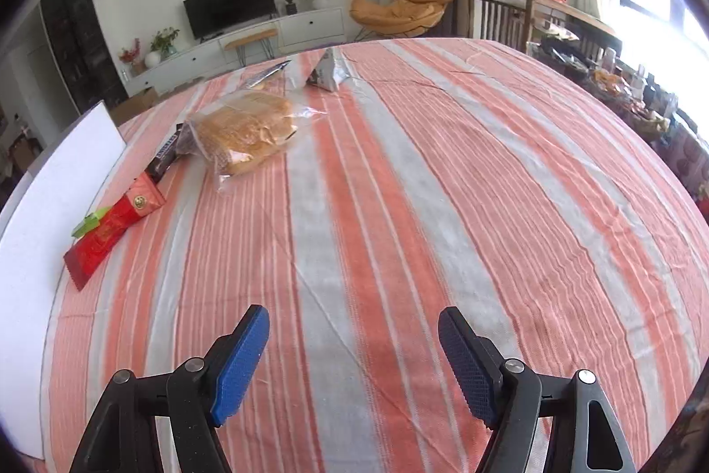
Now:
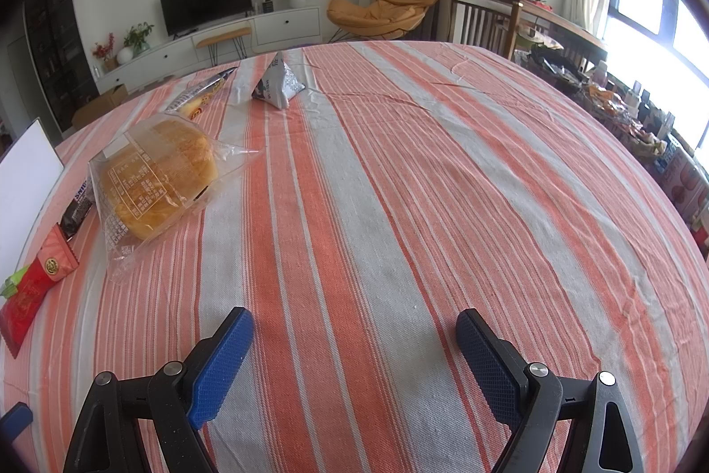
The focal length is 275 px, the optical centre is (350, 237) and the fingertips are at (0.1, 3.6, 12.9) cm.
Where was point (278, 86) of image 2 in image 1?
[329, 74]
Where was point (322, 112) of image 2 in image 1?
[366, 93]
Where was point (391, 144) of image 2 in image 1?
[419, 113]
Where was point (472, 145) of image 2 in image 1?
[480, 113]
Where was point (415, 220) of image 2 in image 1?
[439, 155]
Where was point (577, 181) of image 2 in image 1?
[567, 138]
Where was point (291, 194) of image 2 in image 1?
[352, 141]
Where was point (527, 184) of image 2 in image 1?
[522, 137]
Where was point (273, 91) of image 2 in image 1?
[325, 77]
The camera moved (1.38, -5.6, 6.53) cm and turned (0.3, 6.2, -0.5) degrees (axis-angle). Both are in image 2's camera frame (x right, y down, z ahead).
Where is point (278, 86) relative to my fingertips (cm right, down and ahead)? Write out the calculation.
Same point in image 1: (329, 74)
Lens distortion: too large to triangulate
Estimated depth ~ 23.0 cm
Right of the camera ~ -6.9 cm
Down from the camera ~ -14.4 cm
From the fingertips = (right, down, depth) - fingertips = (-6.9, -14.4, 23.0) - (0.1, 3.6, 12.9) = (-7.0, -18.0, 10.1) cm
Would the fingertips close on that exact spot? no
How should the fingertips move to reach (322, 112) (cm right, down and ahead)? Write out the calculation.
Same point in image 1: (366, 93)
Lens distortion: too large to triangulate
Estimated depth ~ 23.1 cm
Right of the camera ~ -2.5 cm
Down from the camera ~ -11.3 cm
From the fingertips = (right, down, depth) - fingertips = (-2.5, -11.3, 23.1) - (0.1, 3.6, 12.9) = (-2.6, -14.9, 10.2) cm
Would the fingertips close on that exact spot? no
